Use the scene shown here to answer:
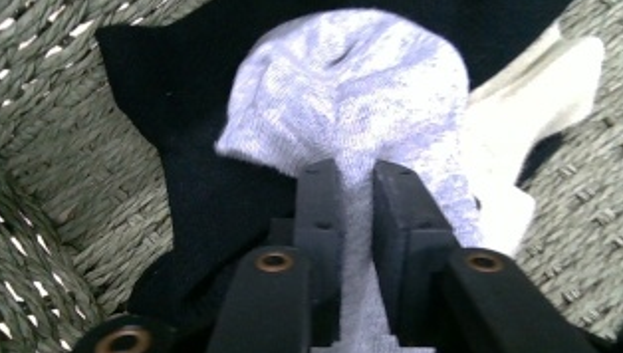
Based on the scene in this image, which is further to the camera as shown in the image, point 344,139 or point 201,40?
point 201,40

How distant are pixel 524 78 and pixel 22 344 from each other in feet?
0.51

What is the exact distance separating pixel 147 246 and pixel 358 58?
98 mm

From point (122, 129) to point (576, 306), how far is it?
0.571 ft

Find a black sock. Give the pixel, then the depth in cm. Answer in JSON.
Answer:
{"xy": [193, 80], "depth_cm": 14.3}

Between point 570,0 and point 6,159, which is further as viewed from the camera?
point 6,159

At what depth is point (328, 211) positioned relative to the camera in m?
0.09

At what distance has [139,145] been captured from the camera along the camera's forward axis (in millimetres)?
157

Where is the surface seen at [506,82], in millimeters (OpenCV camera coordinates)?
(58, -28, 128)

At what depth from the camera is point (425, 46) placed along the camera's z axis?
111 millimetres

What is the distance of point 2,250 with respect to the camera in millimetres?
125

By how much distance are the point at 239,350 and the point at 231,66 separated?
10.9 centimetres

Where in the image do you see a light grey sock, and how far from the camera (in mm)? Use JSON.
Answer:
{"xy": [356, 88], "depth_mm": 101}

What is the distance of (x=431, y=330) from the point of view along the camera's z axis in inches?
3.18

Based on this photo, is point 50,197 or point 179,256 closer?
point 179,256

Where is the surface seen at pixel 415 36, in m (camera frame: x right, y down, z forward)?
(0.028, -0.037, 0.115)

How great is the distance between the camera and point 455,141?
9.6 cm

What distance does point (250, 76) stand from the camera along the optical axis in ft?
0.42

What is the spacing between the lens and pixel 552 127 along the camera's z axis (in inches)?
5.19
